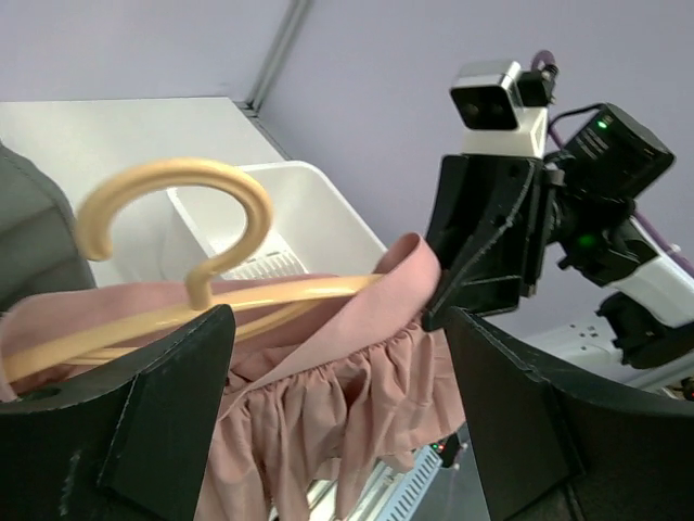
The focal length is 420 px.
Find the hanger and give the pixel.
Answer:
(175, 179)

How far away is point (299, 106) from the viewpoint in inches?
40.19

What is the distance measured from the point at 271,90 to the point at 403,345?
0.97m

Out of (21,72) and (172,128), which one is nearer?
(21,72)

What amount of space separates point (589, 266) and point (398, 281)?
23.3 cm

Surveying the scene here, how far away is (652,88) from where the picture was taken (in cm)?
63.8

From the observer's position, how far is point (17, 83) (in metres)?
0.65

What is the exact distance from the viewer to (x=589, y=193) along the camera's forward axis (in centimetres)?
32.6

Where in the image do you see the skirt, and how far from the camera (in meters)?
(358, 392), 0.251 meters

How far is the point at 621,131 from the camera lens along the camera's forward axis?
300 millimetres

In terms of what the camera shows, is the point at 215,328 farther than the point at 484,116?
No

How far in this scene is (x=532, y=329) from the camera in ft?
2.86

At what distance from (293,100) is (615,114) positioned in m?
0.85

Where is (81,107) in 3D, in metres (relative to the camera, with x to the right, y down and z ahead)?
(-0.467, -0.274, 0.732)

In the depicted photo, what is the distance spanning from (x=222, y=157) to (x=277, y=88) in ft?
0.98

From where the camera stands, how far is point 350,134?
0.97 meters

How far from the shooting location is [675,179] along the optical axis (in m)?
0.66

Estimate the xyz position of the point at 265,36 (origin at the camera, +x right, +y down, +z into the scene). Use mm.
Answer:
(-187, -511, 940)
